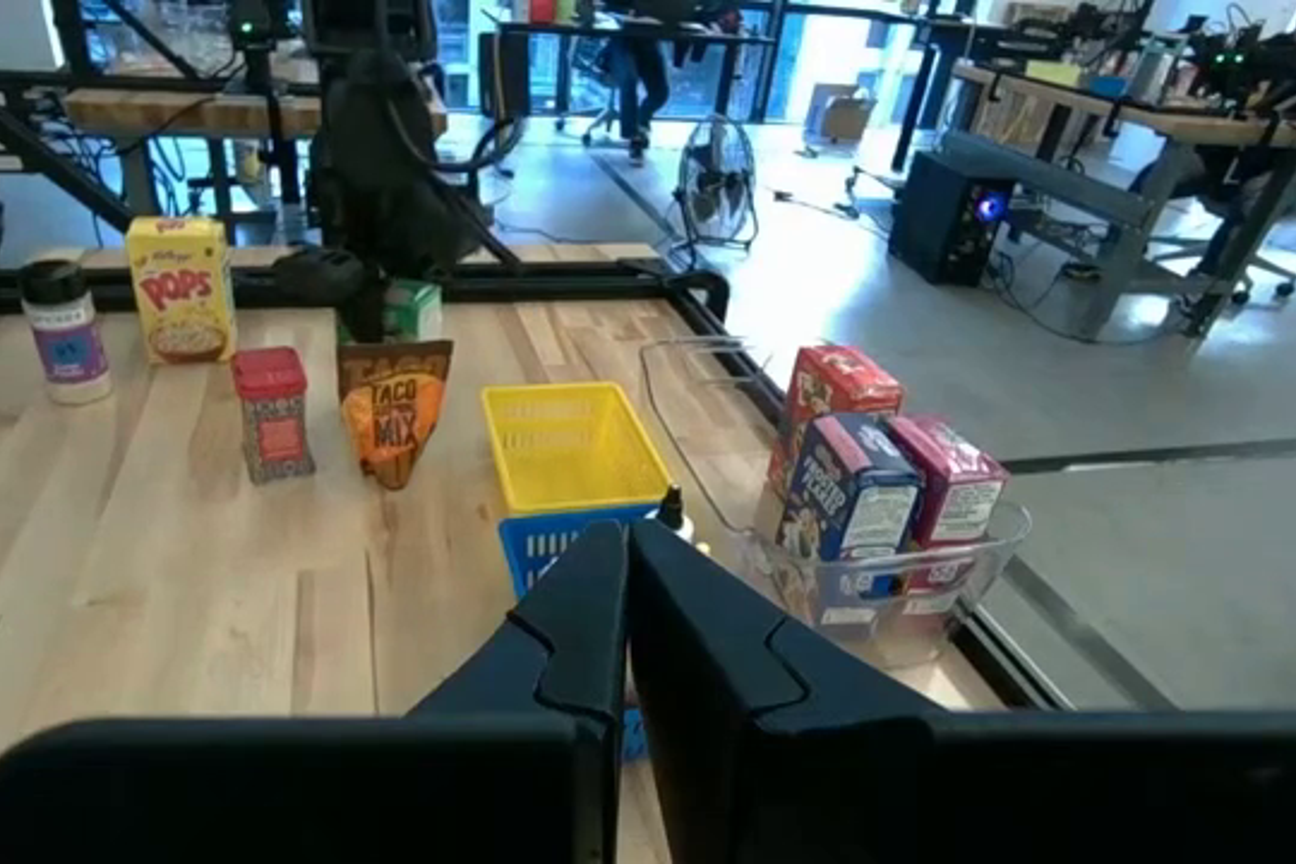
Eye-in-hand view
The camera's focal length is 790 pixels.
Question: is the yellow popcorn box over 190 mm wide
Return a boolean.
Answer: false

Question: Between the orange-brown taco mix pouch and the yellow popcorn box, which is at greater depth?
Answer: the yellow popcorn box

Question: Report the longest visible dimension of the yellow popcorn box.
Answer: 124 mm

